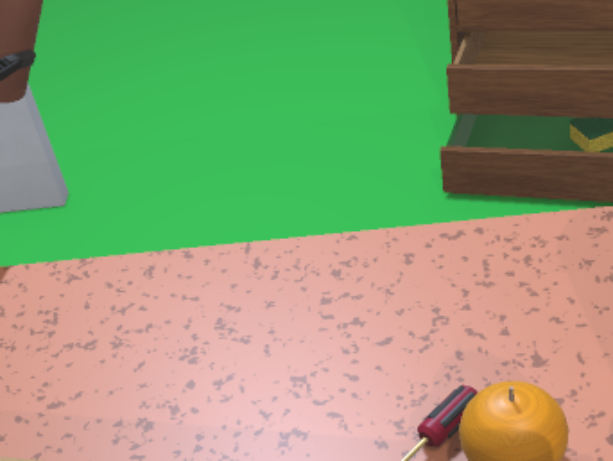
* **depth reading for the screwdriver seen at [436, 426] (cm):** 66.3
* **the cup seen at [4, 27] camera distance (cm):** 92.7
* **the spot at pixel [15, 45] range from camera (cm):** 93.9
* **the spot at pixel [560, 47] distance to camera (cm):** 196.7
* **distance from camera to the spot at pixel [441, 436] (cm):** 66.3
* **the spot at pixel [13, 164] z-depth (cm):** 198.8
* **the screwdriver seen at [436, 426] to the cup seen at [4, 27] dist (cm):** 50.7
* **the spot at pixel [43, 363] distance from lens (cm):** 78.5
